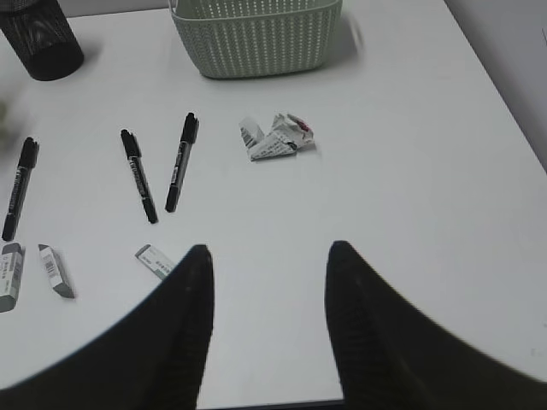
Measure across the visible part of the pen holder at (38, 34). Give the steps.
Real size ≈ 7.6 cm
Opposite edges: (12, 48), (67, 21)
Apparent size = √((67 - 12)² + (48 - 21)²) = 61 px
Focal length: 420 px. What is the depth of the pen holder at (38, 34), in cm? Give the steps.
Depth = focal length · real size / apparent size = 420 · 7.6 / 61 = 52.3 cm
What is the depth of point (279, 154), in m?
0.44
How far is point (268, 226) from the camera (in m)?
0.39
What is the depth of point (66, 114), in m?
0.52
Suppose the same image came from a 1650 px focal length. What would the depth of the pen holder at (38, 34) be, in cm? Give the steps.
Depth = focal length · real size / apparent size = 1650 · 7.6 / 61 = 205.6 cm
